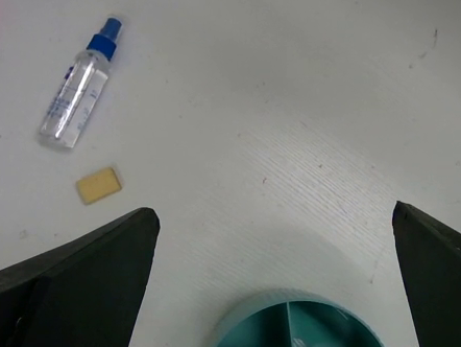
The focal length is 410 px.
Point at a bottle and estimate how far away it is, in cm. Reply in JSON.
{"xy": [68, 114], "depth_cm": 36.0}
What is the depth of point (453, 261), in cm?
9.5
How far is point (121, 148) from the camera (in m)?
0.388
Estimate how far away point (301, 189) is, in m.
0.410
